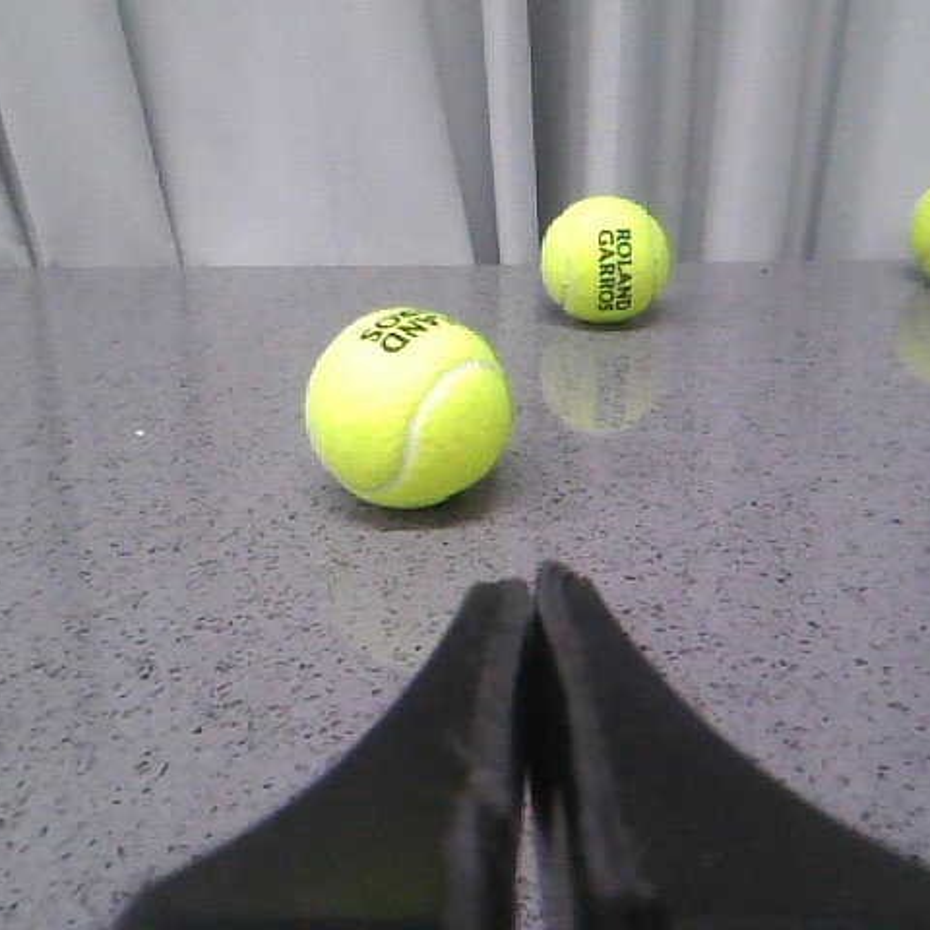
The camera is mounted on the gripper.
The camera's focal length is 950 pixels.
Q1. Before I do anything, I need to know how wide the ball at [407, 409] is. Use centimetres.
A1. Around 6.7 cm, I'd say.

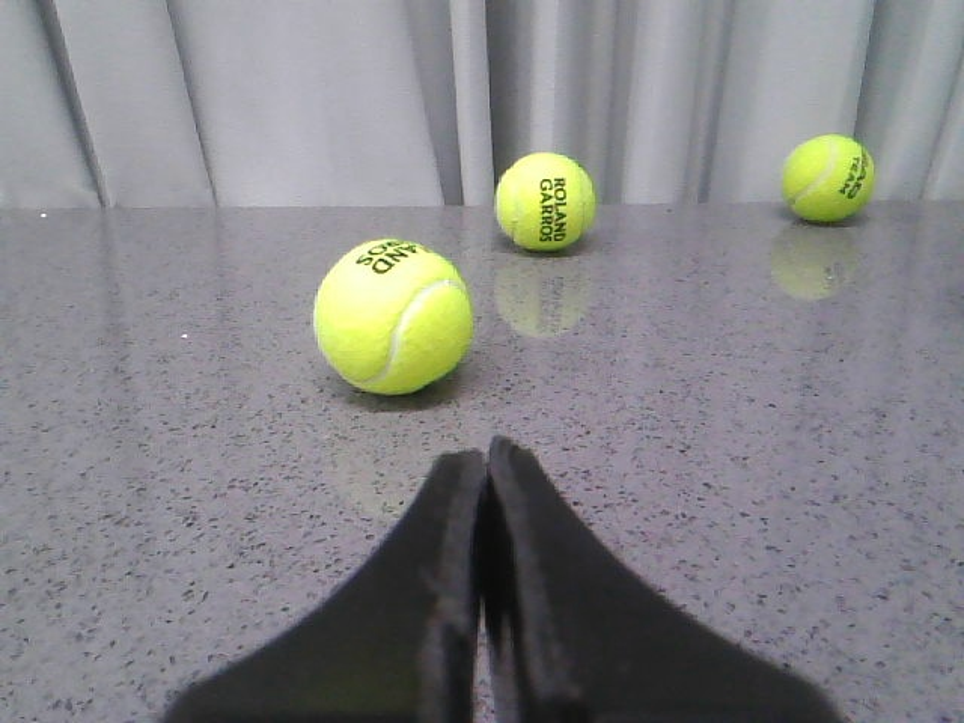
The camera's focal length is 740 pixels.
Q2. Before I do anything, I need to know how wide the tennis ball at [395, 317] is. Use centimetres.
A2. Around 6.9 cm, I'd say.

